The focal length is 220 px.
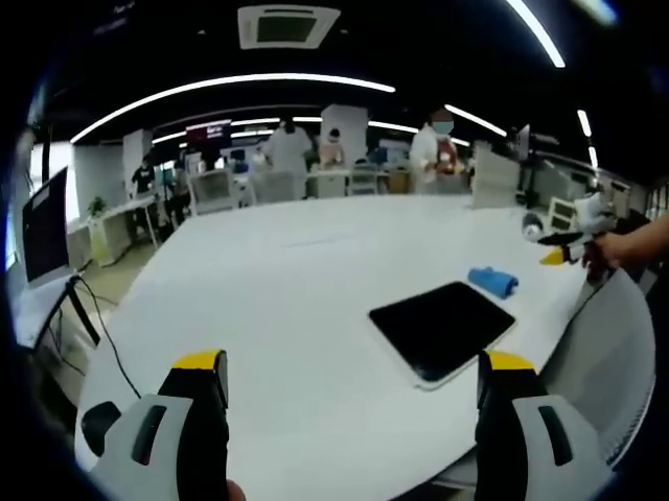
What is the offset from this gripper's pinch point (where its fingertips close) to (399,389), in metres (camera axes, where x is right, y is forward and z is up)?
(0.064, 0.094, -0.106)

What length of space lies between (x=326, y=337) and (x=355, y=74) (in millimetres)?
4881

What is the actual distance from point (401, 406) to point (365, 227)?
24.32 inches

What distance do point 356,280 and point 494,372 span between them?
14.72 inches

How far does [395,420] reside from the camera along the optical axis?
181 mm

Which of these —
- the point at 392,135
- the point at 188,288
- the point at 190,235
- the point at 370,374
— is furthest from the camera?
the point at 392,135

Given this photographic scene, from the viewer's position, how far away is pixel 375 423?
0.180 m

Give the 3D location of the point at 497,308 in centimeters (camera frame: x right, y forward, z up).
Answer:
(27.6, 33.2, -9.9)

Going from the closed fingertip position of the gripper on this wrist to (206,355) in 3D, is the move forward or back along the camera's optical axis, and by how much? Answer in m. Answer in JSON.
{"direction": "back", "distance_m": 0.037}

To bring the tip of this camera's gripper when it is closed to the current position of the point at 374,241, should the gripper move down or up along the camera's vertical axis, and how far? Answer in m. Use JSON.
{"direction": "up", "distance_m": 0.089}

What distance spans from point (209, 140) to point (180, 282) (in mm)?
2590

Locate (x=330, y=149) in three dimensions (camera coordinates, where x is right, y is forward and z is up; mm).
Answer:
(-314, 3954, 2039)

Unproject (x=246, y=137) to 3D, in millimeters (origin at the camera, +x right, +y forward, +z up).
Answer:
(-2689, 4870, 3141)

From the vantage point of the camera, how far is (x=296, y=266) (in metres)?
0.493

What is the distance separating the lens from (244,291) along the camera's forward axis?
395 mm

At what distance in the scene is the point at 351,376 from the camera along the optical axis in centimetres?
23.9

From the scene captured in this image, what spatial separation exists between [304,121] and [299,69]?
225.4 cm

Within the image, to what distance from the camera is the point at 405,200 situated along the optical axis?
122.0 centimetres

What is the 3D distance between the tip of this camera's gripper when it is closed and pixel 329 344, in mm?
179

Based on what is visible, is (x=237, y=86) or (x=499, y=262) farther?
(x=237, y=86)

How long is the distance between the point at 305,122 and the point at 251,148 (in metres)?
1.643

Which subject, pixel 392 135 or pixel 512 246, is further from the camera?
pixel 392 135

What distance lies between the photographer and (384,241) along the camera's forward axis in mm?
637

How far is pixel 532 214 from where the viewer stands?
31.31 inches

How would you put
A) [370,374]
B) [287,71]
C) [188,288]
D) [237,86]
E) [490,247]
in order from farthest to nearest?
[237,86], [287,71], [490,247], [188,288], [370,374]

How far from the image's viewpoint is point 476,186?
3.525 feet

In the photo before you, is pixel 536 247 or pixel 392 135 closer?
pixel 536 247
